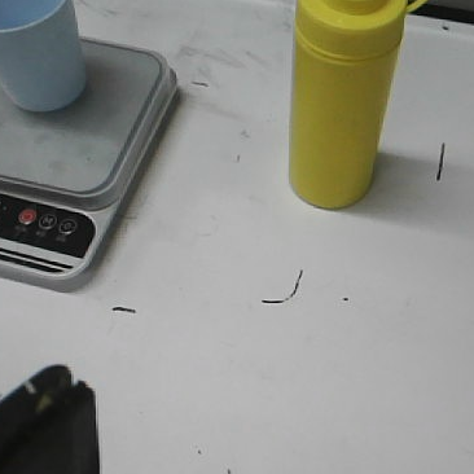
- TCP advance needed to reach the scale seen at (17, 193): 0.327 m.
- the scale left-right relation to gripper: Left.
- left or right from the gripper to the bottle seen at (351, 3): Right.
- the bottle seen at (351, 3) distance to camera: 0.335 m.
